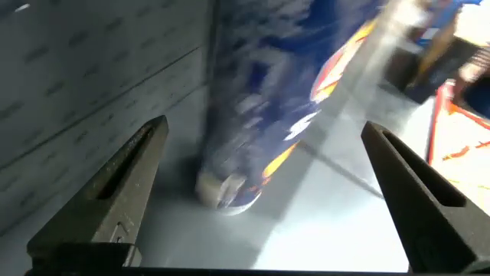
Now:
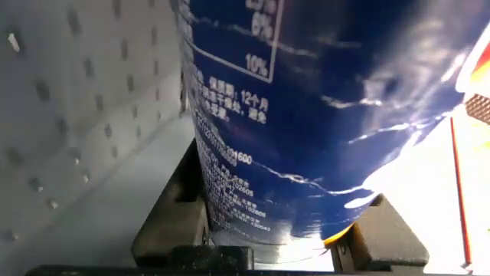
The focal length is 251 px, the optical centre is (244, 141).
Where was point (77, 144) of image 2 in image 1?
[133, 96]
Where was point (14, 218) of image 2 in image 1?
[93, 141]
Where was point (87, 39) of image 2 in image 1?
[148, 22]
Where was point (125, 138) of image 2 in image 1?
[162, 97]
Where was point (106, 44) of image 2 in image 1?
[158, 25]
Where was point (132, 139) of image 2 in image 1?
[167, 99]
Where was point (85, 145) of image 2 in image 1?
[137, 98]
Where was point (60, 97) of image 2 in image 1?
[128, 61]
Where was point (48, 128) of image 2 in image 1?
[119, 82]
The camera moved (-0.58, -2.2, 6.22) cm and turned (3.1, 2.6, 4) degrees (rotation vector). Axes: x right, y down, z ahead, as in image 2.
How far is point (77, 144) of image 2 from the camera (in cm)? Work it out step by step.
In image 1: (133, 96)
Lens distortion: small
Corrected for the turn = (133, 96) rotated by (-3.1, -2.6, -4) degrees = (118, 117)
Disparity in x = 118 - 77 = 41 px
Pixels from centre = 118 - 244 = -126 px
Depth = (focal length * move right - pixels from centre * move ahead) / disparity = (251 * (-0.58) - (-126) * 6.22) / 41 = (-145.58 - (-783.72)) / 41 = 638.14 / 41 = 15.6 cm
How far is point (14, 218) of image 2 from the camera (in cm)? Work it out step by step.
In image 1: (93, 141)
Lens distortion: small
Corrected for the turn = (93, 141) rotated by (-3.1, -2.6, -4) degrees = (77, 166)
Disparity in x = 77 - 14 = 63 px
Pixels from centre = 77 - 244 = -167 px
Depth = (focal length * move right - pixels from centre * move ahead) / disparity = (251 * (-0.58) - (-167) * 6.22) / 63 = (-145.58 - (-1038.74)) / 63 = 893.16 / 63 = 14.2 cm
